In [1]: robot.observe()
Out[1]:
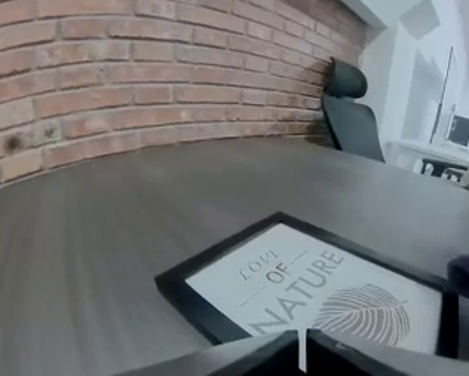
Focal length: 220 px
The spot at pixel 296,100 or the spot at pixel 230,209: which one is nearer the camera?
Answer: The spot at pixel 230,209
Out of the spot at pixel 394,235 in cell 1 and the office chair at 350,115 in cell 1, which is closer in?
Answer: The spot at pixel 394,235 in cell 1
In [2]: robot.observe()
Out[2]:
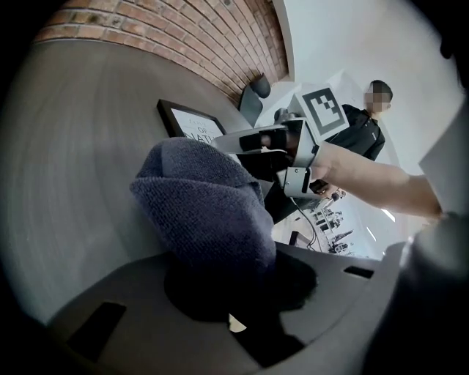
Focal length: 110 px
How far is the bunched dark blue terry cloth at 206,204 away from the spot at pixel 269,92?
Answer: Roughly 138.0 cm
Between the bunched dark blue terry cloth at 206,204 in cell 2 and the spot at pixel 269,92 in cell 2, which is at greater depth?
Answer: The spot at pixel 269,92 in cell 2
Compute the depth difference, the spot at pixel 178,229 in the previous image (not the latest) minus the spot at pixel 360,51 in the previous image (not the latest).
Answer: Roughly -86.2 cm
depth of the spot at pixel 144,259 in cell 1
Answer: Roughly 20.5 cm
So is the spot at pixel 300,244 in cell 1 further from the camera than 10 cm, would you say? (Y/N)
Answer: Y
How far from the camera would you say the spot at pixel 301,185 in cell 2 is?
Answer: Roughly 14.8 cm
